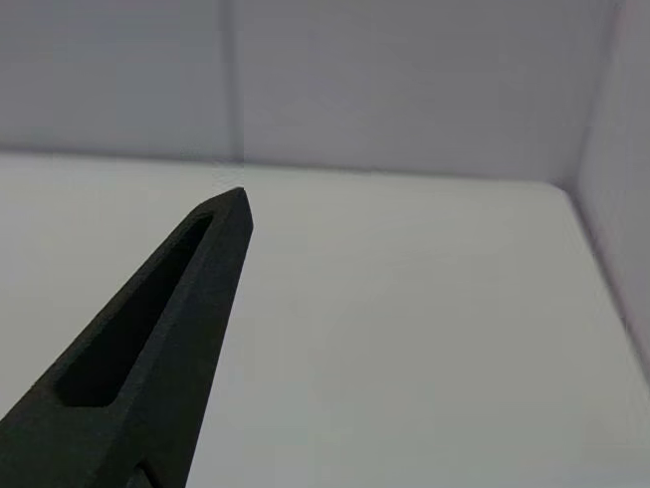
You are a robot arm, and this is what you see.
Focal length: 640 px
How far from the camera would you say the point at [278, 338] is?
Around 20.9 inches.

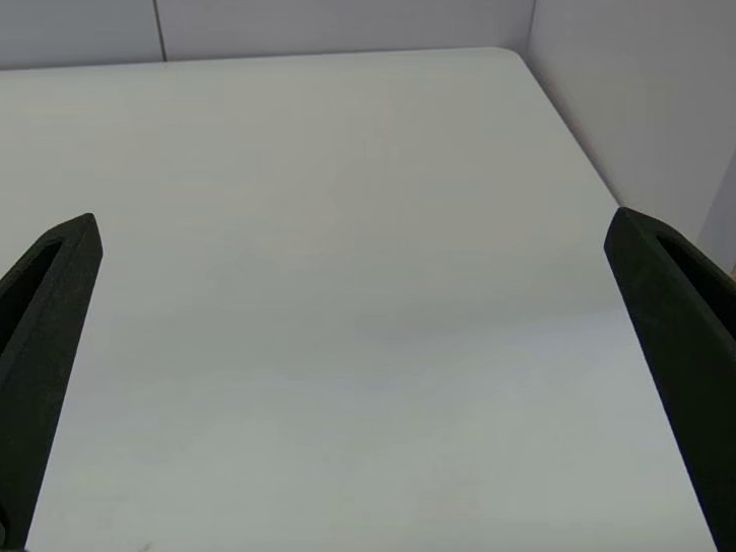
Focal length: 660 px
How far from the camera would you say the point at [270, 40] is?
Around 25.7 inches.

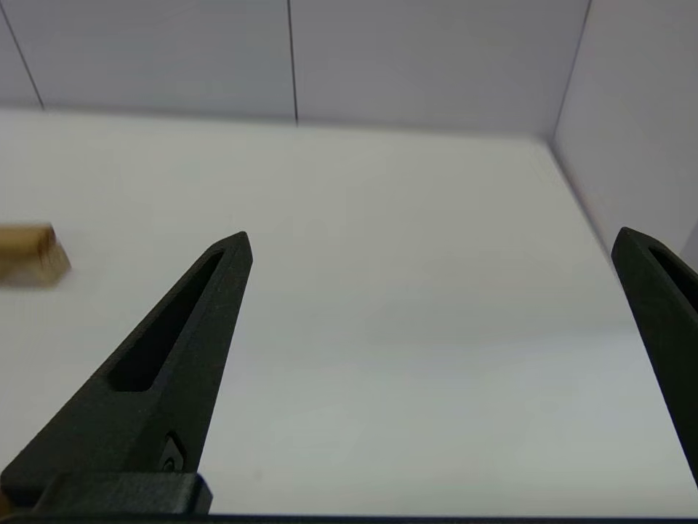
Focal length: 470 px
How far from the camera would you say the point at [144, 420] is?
Around 2.9 inches.

